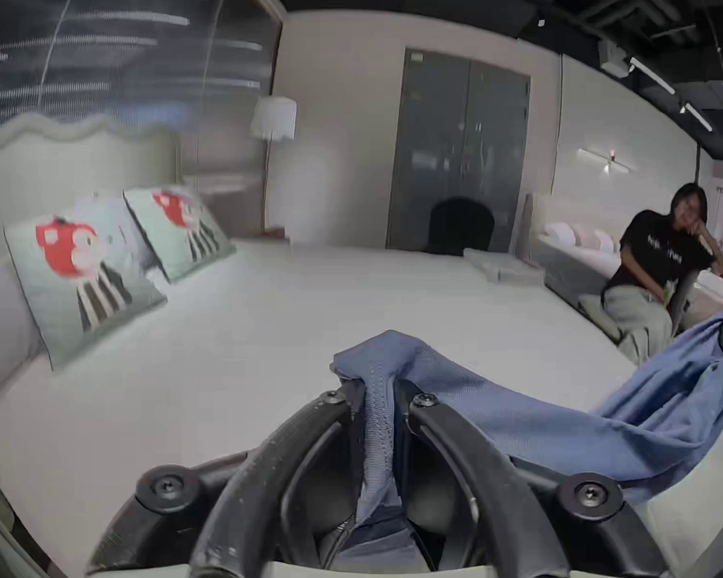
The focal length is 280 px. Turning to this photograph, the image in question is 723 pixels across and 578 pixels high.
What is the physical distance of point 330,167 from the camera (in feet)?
8.768

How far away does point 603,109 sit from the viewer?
79.38 inches

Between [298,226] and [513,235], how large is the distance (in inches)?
97.23

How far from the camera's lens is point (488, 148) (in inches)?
97.71

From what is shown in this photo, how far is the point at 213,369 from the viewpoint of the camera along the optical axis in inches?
19.87

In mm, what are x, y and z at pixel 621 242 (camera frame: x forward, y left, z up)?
(1005, -1374, 219)

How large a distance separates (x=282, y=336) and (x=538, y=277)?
107.5 centimetres

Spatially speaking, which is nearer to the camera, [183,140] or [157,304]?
[157,304]

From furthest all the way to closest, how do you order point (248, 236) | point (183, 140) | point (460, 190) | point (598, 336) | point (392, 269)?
point (460, 190)
point (248, 236)
point (183, 140)
point (392, 269)
point (598, 336)

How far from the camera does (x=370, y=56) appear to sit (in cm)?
217.5

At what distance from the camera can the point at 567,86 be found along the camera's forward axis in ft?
6.580

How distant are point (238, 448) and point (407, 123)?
2.945 metres

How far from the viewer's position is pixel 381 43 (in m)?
2.102

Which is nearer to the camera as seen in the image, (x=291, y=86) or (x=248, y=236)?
(x=248, y=236)

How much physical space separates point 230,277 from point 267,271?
141 millimetres

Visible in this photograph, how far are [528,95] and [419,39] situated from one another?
1377mm

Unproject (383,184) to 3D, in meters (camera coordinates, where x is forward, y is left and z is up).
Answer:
(2.718, -0.218, 1.091)

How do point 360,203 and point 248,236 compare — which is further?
point 360,203

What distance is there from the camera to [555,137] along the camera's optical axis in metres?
2.312

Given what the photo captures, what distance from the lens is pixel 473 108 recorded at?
2.322 m

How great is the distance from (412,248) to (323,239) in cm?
99.2

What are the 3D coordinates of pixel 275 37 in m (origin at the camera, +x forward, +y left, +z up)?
(2.041, 1.018, 2.678)

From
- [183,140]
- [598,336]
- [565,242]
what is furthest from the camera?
[565,242]
